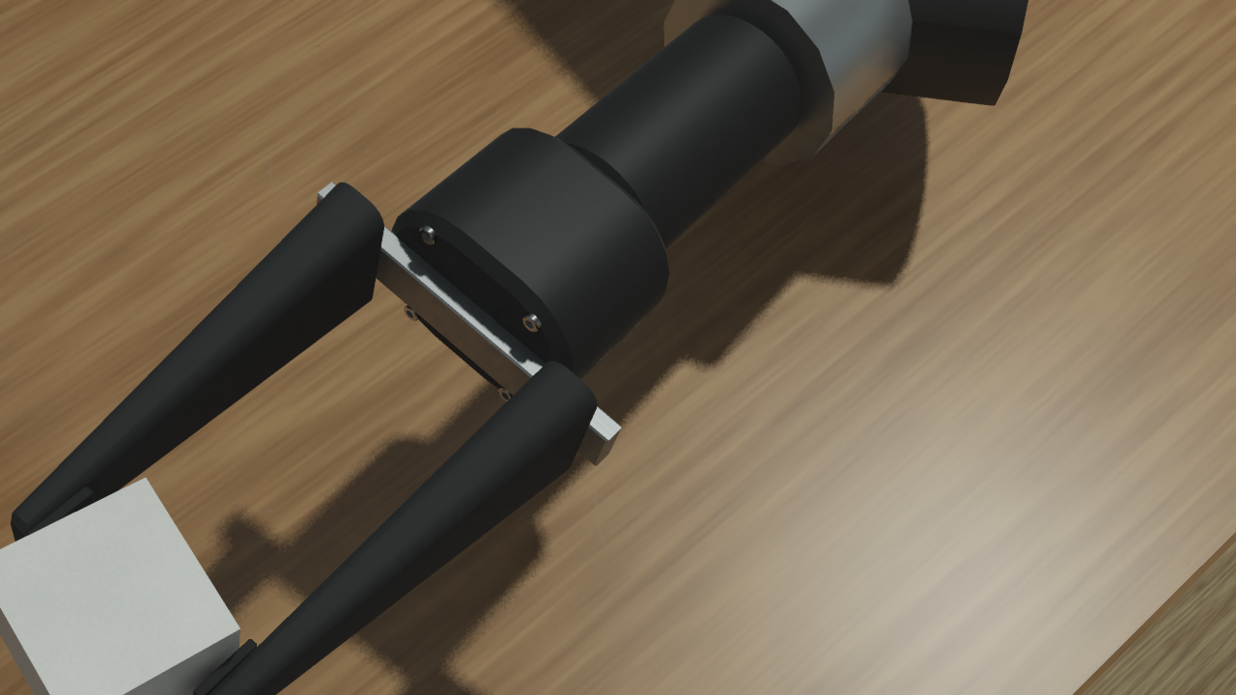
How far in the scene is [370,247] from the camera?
0.382 metres

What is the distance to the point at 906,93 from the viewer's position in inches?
19.20

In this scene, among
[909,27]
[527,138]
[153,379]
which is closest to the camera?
[153,379]

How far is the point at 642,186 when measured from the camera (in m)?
0.402

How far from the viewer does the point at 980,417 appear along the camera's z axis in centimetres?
51.1

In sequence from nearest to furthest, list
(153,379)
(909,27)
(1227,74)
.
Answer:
(153,379) → (909,27) → (1227,74)

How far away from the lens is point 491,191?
1.262ft

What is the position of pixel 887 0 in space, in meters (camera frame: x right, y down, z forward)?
(0.078, -0.101, 0.450)

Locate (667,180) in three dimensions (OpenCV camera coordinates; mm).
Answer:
(13, -44, 407)

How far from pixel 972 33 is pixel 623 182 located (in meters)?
0.130

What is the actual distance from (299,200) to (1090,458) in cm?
28.3

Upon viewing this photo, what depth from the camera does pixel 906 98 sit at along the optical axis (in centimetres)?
57.2

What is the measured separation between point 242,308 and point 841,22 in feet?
0.616

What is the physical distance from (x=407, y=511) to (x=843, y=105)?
183 millimetres

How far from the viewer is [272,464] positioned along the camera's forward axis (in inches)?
19.64

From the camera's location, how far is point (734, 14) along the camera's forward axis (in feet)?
1.455

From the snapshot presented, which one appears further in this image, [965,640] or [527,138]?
[965,640]

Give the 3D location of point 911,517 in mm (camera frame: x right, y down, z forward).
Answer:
(93, 54, 494)

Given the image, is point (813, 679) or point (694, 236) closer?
point (813, 679)

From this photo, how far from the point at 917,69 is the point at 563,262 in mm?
154

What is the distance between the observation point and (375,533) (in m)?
0.344

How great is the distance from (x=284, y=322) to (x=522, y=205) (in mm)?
65
